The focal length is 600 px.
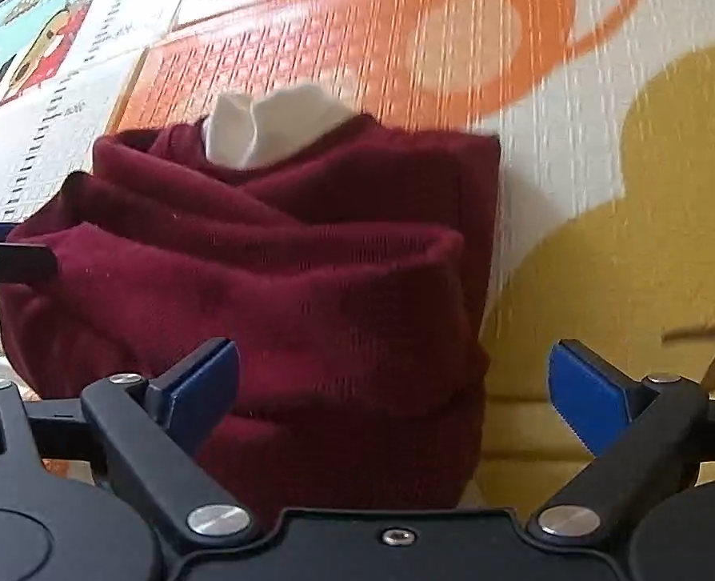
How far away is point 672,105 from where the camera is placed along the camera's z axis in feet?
0.82

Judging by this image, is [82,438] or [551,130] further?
[551,130]

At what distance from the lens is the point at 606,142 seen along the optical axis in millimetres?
260

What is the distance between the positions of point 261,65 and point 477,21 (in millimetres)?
155

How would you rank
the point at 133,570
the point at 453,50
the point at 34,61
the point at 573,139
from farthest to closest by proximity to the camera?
the point at 34,61
the point at 453,50
the point at 573,139
the point at 133,570

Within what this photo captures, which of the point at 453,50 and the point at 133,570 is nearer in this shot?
the point at 133,570

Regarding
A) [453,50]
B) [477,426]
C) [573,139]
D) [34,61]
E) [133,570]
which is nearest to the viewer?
[133,570]

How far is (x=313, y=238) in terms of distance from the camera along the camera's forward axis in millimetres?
239

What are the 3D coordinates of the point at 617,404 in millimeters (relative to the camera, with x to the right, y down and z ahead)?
(43, 20, 93)

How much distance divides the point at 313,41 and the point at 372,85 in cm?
7.2

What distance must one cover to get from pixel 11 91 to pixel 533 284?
2.167 ft

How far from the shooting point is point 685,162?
239 millimetres

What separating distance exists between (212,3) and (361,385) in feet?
1.31

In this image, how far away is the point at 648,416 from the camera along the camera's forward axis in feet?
0.26

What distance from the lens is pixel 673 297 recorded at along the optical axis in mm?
225

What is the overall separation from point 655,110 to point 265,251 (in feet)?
0.64

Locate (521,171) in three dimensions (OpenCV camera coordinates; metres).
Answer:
(0.078, -0.056, 0.276)

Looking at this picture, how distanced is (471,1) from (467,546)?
13.60 inches

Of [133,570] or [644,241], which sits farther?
[644,241]

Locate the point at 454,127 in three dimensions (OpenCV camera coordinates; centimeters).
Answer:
(5.1, -8.5, 30.1)

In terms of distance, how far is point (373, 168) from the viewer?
0.25 metres

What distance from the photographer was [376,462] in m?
0.21

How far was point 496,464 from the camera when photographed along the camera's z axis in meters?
0.24
